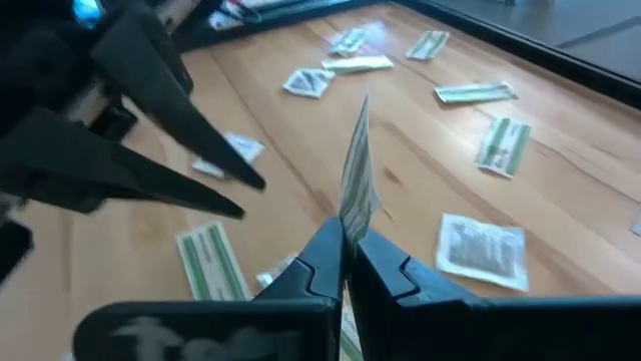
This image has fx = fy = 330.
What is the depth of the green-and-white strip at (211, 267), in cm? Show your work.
Physical size ≈ 3.5 cm
Endpoints: (187, 277), (236, 258)
Apparent size = √((236 − 187)² + (277 − 258)²) = 53 px
Depth = focal length × physical size ÷ apparent size = 330 × 3.5 ÷ 53 = 21.8 cm
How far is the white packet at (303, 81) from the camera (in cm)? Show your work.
Physical size ≈ 5.2 cm
Endpoints: (288, 79), (328, 85)
Apparent size = √((328 − 288)² + (85 − 79)²) = 40 px
Depth = focal length × physical size ÷ apparent size = 330 × 5.2 ÷ 40 = 42.9 cm
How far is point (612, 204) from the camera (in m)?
0.25
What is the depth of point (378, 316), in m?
0.07
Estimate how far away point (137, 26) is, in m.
0.12
